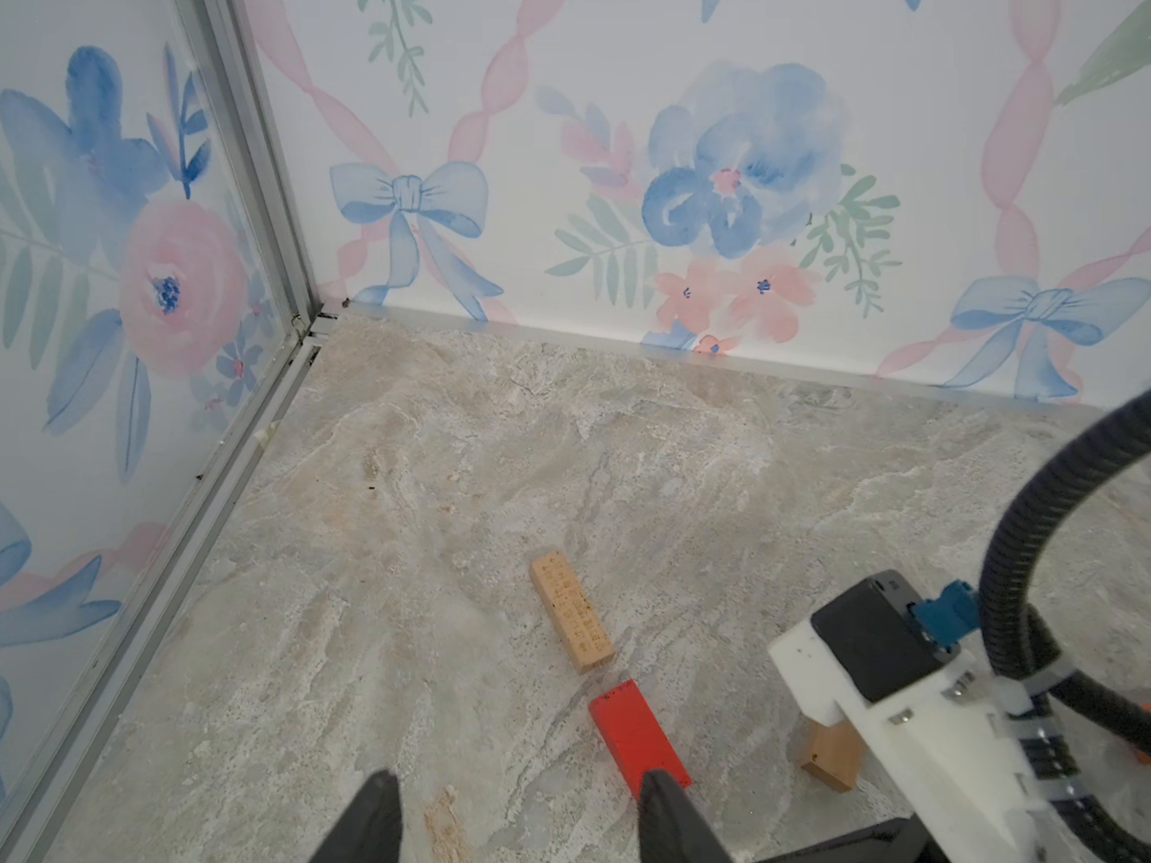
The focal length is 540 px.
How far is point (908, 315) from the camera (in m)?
0.49
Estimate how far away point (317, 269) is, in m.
0.55
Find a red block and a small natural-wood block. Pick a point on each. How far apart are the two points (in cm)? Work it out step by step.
Red block: pixel (622, 714), depth ≈ 30.8 cm
Small natural-wood block: pixel (563, 593), depth ≈ 34.9 cm
Gap across the image ≈ 6.4 cm
Depth gap = 34.9 − 30.8 = 4.1 cm
Straight-line distance = √(gap across the image² + depth gap²) = √(6.4² + 4.1²) = 7.6 cm
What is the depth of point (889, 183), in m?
0.42
